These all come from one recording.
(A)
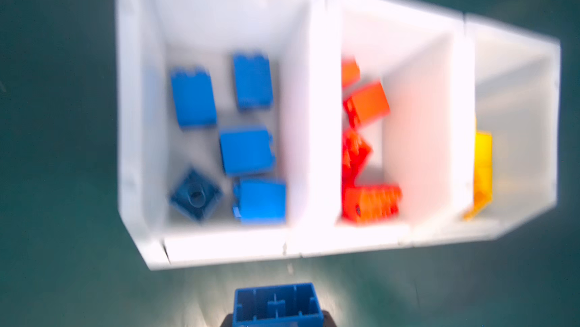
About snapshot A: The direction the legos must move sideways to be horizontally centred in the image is right.
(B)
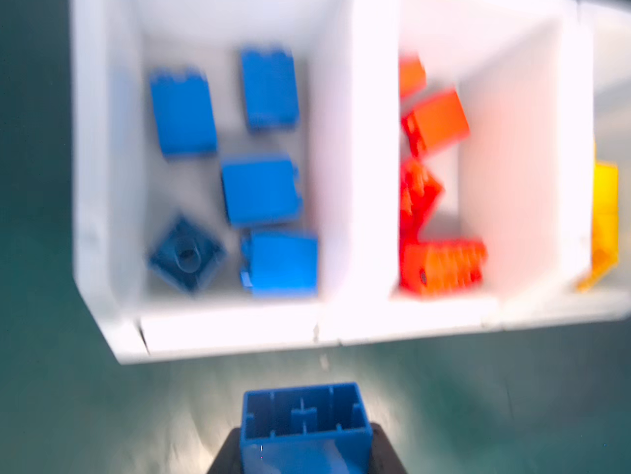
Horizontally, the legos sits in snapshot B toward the left.
